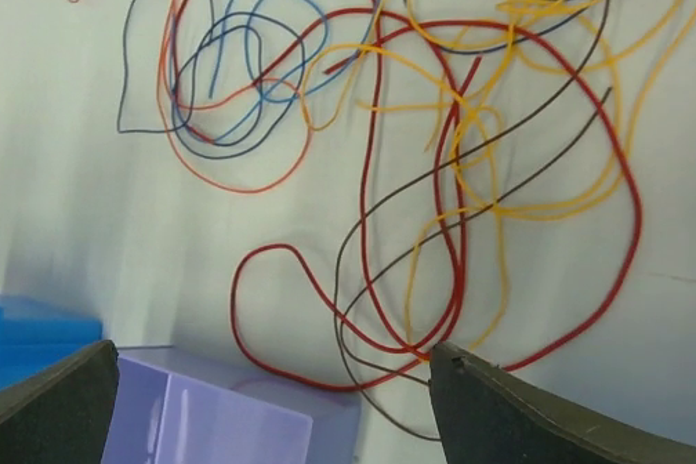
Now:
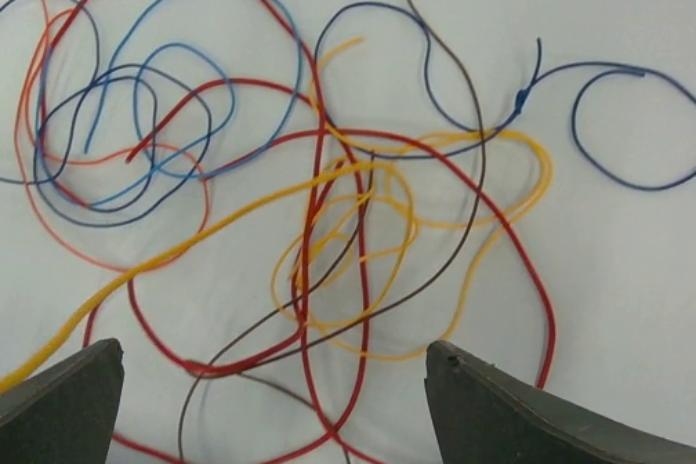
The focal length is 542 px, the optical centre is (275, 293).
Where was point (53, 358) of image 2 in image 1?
[199, 269]
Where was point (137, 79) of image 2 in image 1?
[247, 27]
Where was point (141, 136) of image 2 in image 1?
[253, 76]
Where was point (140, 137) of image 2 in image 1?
[252, 77]
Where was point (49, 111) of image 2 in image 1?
[180, 68]
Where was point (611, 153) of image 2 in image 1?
out of view
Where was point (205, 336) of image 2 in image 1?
[314, 238]
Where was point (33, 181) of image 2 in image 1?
[173, 128]
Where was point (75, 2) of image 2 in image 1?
out of view
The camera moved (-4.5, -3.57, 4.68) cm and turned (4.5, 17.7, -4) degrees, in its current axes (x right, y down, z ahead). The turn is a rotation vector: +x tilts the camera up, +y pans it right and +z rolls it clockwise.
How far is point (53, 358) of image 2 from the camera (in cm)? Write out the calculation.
Same point in image 1: (199, 269)
Lens distortion: small
Without the rotation = (199, 269) rotated by (-4.5, -17.7, 4) degrees = (15, 300)
Shift in y = 300 − 358 = -58 px
Pixels from centre = 300 − 293 = 7 px
Depth = (focal length × move down − pixels from centre × move ahead) / shift = (542 × (-3.57) − 7 × 4.68) / (-58) = (-1934.94 − 32.76) / (-58) = -1967.7 / (-58) = 33.9 cm
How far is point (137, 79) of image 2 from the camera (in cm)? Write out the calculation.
Same point in image 1: (247, 27)
Lens distortion: small
Without the rotation = (247, 27) rotated by (-4.5, -17.7, 4) degrees = (93, 57)
Shift in x = 93 − 137 = -44 px
Pixels from centre = 93 − 275 = -182 px
Depth = (focal length × move right − pixels from centre × move ahead) / shift = (542 × (-4.5) − (-182) × 4.68) / (-44) = (-2439 − (-851.76)) / (-44) = -1587.24 / (-44) = 36.1 cm
